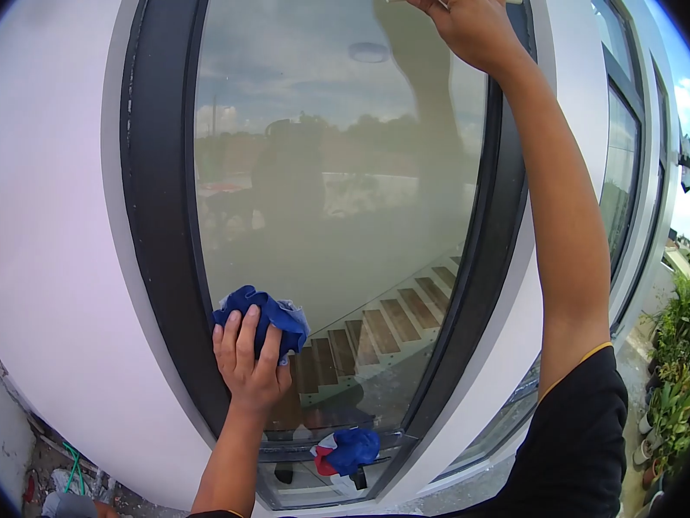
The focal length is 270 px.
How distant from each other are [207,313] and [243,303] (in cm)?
4.9

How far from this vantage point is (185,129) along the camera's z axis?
0.640 feet

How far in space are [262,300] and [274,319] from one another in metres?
0.023

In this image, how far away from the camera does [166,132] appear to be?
0.185 meters

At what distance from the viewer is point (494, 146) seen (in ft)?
0.873

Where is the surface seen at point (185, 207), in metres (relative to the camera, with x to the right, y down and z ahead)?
(-0.156, -0.050, 0.224)

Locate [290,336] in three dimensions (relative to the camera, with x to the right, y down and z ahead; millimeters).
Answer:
(-64, 92, 302)

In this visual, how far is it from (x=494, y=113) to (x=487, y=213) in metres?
0.129

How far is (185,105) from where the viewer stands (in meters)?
0.183

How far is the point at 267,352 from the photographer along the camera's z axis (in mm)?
276

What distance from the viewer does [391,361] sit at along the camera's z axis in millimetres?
2980

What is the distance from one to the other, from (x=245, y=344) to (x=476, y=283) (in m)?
0.308

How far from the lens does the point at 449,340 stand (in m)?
0.383

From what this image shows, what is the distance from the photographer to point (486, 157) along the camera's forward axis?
27.8cm

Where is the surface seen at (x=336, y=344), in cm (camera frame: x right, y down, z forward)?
(-10.7, 115.5, 349.2)

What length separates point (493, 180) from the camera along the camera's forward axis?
0.922 feet
